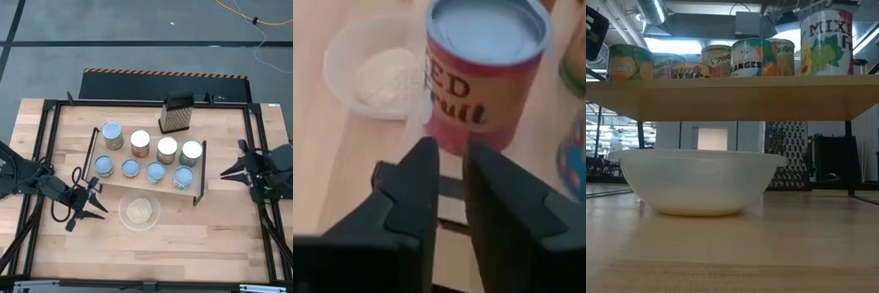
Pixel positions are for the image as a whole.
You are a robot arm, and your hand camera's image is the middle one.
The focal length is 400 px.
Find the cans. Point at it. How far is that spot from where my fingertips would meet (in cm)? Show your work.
Where the fingertips would meet: at (451, 164), depth ≈ 10.9 cm
Cans: at (488, 65), depth ≈ 18.8 cm
Ahead = object depth − fingertip depth = 18.8 − 10.9 = 7.9 cm
Right of the fingertips ≈ 2.5 cm
Down from the fingertips ≈ -3.3 cm
Straight-line distance = √(ahead² + right² + down²) = √(7.9² + 2.5² + (-3.3)²) = 8.9 cm
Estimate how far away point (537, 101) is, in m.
0.280
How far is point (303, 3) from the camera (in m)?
0.583
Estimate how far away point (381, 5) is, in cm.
58.0
